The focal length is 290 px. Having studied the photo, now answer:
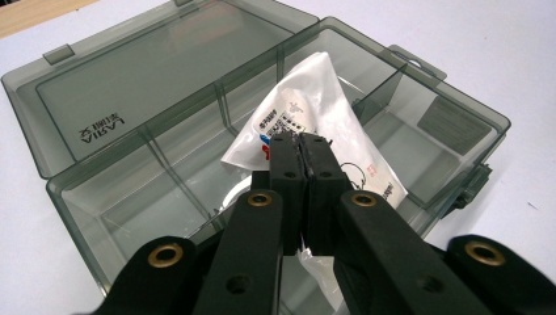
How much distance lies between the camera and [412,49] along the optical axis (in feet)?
0.80

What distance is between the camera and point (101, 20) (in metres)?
0.26

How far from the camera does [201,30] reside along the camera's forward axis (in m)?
0.24

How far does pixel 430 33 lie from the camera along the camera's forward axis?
0.836 feet

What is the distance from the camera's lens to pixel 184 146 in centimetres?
18.0

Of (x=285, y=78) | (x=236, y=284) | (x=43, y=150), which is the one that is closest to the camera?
(x=236, y=284)

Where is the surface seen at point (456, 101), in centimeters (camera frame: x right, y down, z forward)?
(10.3, -3.2, 16.3)

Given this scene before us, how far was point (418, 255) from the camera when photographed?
55 millimetres

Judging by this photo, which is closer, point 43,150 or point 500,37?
point 43,150

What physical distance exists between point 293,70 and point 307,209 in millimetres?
60

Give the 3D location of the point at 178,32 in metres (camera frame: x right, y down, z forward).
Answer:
(-0.085, -0.108, 0.243)

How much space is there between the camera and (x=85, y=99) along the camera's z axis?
203mm

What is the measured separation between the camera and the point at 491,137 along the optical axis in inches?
5.91

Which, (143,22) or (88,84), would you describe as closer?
(88,84)

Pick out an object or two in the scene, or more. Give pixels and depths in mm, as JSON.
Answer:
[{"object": "white packet", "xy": [308, 104], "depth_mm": 113}, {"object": "open grey box", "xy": [130, 79], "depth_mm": 214}]

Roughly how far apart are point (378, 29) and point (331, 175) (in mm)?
226

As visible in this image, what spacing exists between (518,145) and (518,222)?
0.195ft

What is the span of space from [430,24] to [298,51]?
15.1 cm
